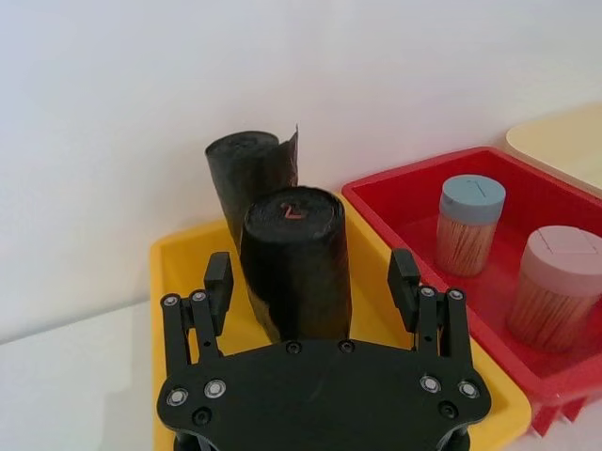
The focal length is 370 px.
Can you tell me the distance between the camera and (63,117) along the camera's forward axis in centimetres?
27.1

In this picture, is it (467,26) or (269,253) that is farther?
(467,26)

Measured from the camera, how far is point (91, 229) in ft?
1.067

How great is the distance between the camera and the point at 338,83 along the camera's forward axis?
33.8 cm

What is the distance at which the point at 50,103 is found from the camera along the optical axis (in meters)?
0.263

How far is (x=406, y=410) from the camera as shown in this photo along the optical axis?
0.312ft

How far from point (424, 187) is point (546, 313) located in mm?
189

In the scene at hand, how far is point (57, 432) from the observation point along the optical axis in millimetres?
274

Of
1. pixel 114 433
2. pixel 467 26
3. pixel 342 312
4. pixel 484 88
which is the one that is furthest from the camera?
pixel 484 88

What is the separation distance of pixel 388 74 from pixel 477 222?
161 mm

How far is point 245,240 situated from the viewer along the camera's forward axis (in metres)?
0.167

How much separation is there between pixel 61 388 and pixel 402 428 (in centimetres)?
31.9

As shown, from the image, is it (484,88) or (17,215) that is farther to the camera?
(484,88)

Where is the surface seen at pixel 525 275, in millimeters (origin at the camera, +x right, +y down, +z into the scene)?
(159, 34, 259)

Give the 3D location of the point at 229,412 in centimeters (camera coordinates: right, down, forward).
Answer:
(-1.8, 4.8, 9.6)

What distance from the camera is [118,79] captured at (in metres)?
0.272

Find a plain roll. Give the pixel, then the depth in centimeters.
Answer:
(245,164), 22.6 centimeters
